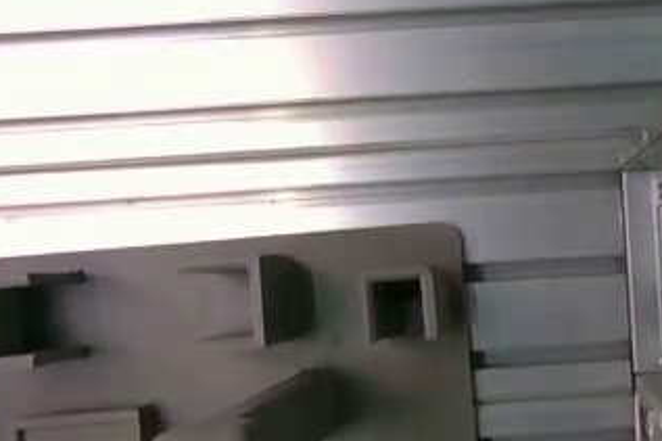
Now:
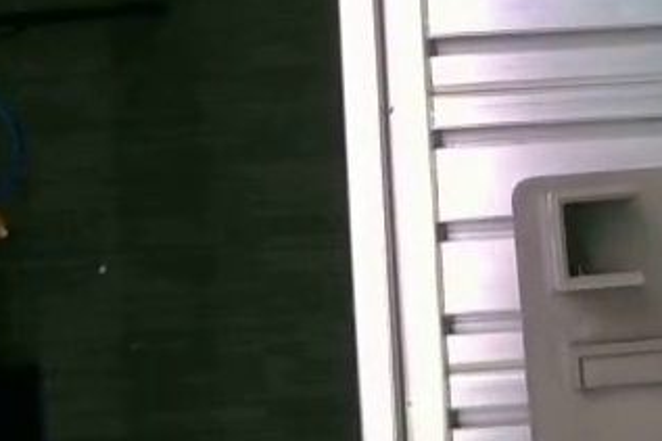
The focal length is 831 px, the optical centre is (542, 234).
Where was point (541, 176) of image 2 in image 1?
[1, 257]
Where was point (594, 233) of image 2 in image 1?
[52, 308]
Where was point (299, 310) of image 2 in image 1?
hidden
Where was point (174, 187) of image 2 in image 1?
hidden
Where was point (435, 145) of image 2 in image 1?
out of view
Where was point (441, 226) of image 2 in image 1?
out of view
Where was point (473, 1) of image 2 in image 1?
out of view
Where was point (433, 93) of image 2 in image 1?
out of view
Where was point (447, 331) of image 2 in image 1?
out of view
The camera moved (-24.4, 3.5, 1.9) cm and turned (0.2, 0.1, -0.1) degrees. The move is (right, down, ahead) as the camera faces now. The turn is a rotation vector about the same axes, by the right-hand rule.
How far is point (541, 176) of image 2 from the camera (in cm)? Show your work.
In image 1: (1, 257)
Lens distortion: too large to triangulate
Depth: about 35.1 cm
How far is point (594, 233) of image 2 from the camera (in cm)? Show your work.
In image 1: (52, 308)
Lens distortion: small
With the camera's turn undone = (52, 308) rotated by (-0.2, -0.1, 0.1) degrees = (50, 310)
Shift in x = 50 - 594 = -544 px
Pixels from centre = 50 - 542 = -492 px
Depth = (focal length * move right - pixels from centre * move ahead) / shift = (831 * (-24.4) - (-492) * 1.9) / (-544) = (-20276.4 - (-934.8)) / (-544) = -19341.6 / (-544) = 35.6 cm
